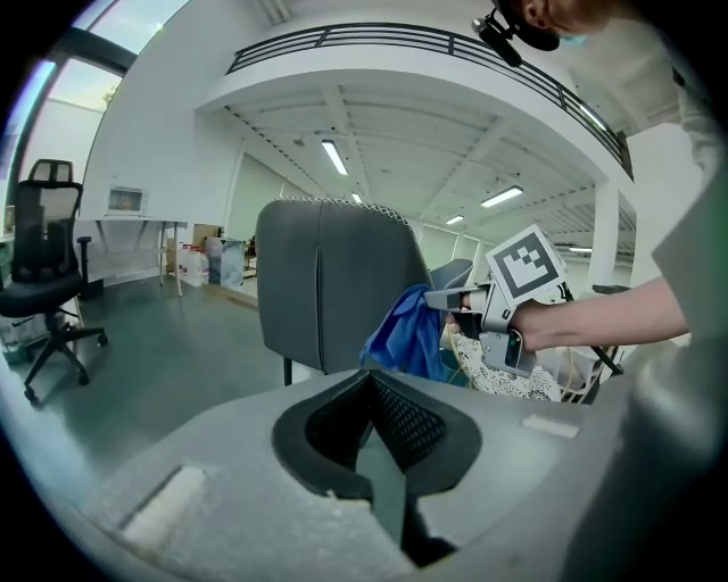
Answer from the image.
Question: is the point at column 413, row 149 further away than 1 m from cam
(Y/N)
Answer: Y

Question: What's the depth to the point at column 505, row 177 (meters)? Number only.
Answer: 2.11

Question: If you measured from the camera, how much farther would the point at column 437, row 205 be than the point at column 314, row 165 (meters)? Number only.
Answer: 0.76

